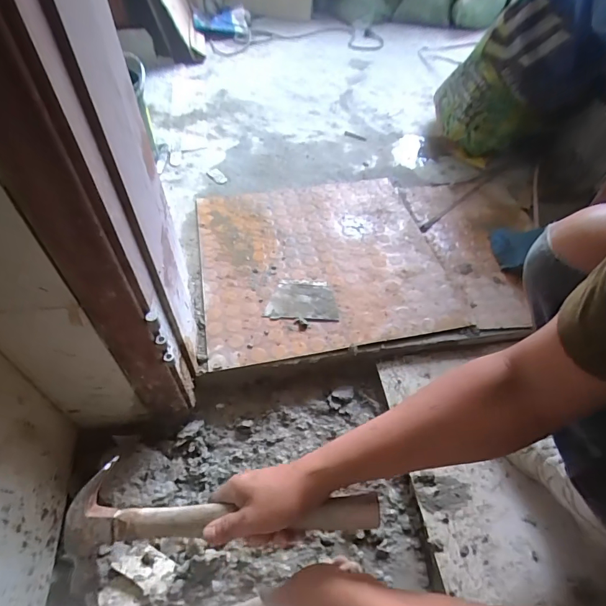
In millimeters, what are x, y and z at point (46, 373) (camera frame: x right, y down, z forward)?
(-337, 93, 529)

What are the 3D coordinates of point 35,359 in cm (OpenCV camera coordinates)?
(-33.4, 7.1, 50.3)

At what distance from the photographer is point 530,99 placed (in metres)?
0.958

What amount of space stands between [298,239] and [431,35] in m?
1.167

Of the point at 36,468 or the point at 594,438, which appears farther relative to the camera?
the point at 36,468

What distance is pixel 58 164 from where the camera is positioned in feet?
1.037

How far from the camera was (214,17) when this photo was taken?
1543mm

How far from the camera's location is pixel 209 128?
1.172 m

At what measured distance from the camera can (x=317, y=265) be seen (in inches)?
33.18

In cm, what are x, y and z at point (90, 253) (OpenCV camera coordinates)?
(-19.9, -4.7, 37.8)

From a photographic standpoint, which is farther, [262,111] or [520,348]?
[262,111]

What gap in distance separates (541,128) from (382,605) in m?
1.065

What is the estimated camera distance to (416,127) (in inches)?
49.93

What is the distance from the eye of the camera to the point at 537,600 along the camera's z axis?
0.516 meters

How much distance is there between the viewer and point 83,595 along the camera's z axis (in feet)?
1.708

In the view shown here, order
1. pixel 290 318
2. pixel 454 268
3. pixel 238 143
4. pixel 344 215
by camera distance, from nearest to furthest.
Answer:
pixel 290 318 → pixel 454 268 → pixel 344 215 → pixel 238 143

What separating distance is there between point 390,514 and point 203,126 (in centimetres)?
109.1

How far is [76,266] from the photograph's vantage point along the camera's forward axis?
1.251 ft

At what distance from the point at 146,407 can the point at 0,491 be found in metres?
0.210

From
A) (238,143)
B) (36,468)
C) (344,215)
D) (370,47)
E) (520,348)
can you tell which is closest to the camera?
(520,348)

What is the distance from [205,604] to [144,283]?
42.3 cm

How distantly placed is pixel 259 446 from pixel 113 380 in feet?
0.834

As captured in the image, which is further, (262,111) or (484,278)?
(262,111)
